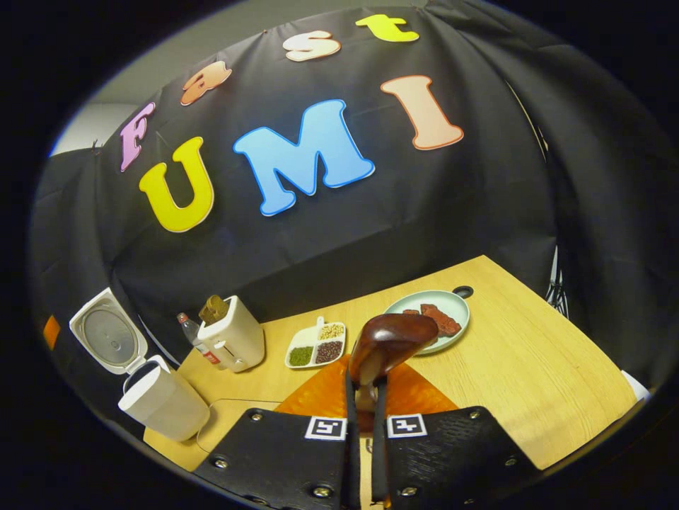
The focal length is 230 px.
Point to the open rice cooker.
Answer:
(161,404)

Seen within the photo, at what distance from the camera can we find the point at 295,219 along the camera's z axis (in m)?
0.657

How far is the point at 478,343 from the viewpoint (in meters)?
0.336

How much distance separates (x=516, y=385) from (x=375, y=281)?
530mm

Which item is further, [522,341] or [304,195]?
[304,195]

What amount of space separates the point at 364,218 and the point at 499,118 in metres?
0.582

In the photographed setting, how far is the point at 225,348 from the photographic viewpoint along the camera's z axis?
1.586 feet

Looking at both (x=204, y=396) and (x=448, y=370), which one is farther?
(x=204, y=396)

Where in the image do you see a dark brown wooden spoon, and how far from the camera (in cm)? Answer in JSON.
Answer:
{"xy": [390, 341], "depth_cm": 7.4}

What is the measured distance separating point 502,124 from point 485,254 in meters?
0.497

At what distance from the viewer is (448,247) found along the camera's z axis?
640 mm

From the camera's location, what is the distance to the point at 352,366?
0.318 ft

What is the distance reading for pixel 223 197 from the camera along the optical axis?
0.644 meters

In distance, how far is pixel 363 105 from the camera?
0.531 m

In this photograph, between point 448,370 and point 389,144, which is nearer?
point 448,370

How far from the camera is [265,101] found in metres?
0.540

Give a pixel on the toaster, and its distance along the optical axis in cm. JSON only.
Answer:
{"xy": [231, 336], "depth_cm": 49.4}

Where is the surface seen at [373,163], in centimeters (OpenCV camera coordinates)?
(9.1, -29.1, 58.9)

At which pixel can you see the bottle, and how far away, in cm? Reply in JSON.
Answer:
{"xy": [196, 341], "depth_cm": 50.7}

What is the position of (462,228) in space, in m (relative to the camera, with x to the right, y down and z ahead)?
(0.370, -0.093, 0.611)

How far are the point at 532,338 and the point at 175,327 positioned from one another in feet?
4.110
